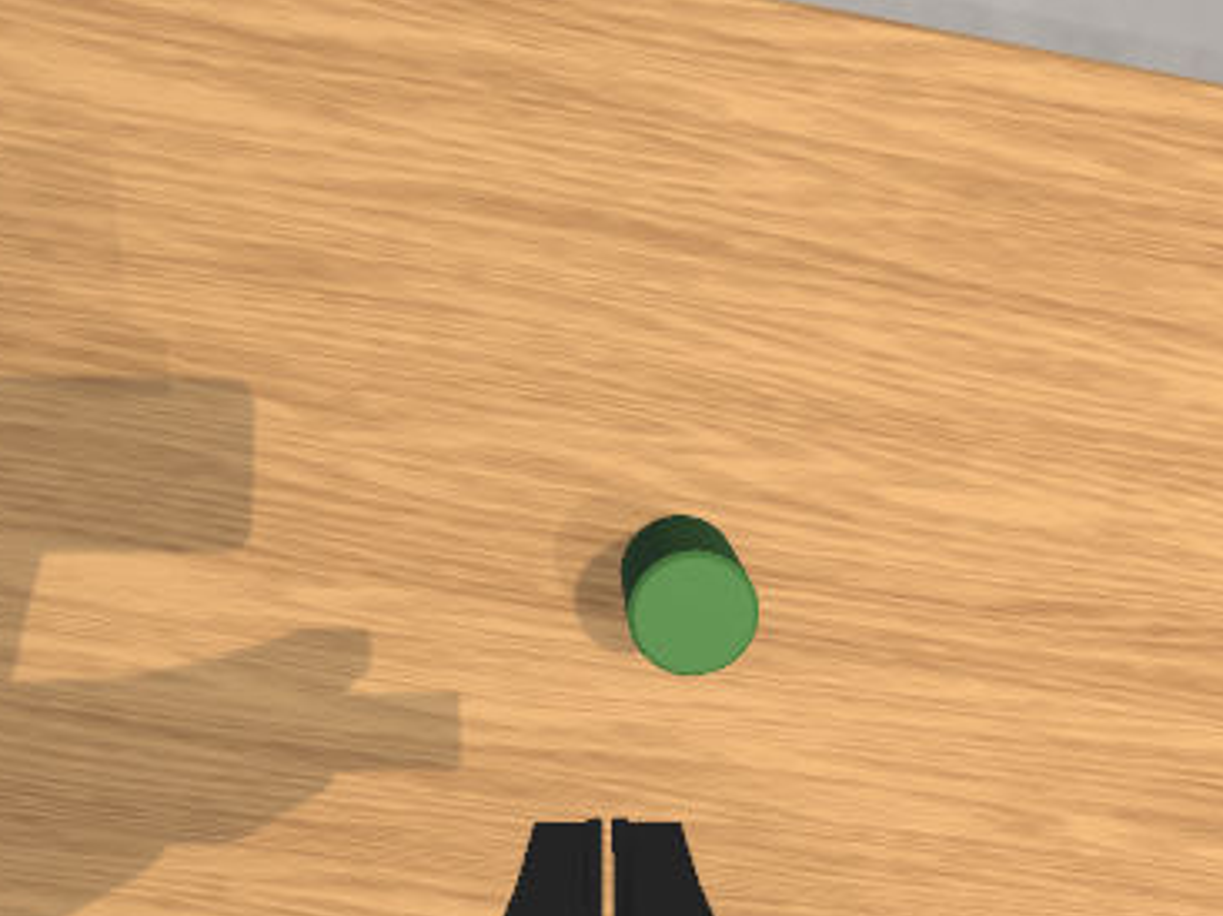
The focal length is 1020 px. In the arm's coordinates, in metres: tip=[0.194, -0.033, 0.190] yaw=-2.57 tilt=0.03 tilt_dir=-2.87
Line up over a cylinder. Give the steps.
Cylinder: at (686, 596)
Spot straight below the gripper: (584, 505)
Gap right in the picture: about 0.025 m
Gap up in the picture: about -0.013 m
Picture right, in the arm's axes = (cos(yaw), sin(yaw)) = (cos(-2.57), sin(-2.57)) = (-0.841, -0.541)
Picture up, in the arm's axes = (-sin(yaw), cos(yaw)) = (0.541, -0.841)
Move = gap right * picture right + gap up * picture up = 0.025 * (-0.841, -0.541) + (-0.013) * (0.541, -0.841) = (-0.028, -0.003) m
New position = tip + move = (0.194, -0.033) + (-0.028, -0.003) = (0.166, -0.036) m
Distance to move = sqrt((-0.028)^2 + (-0.003)^2) = 0.028 m
Lined up before moving (within 0.02 m)? 0.028 >= 0.02, so no
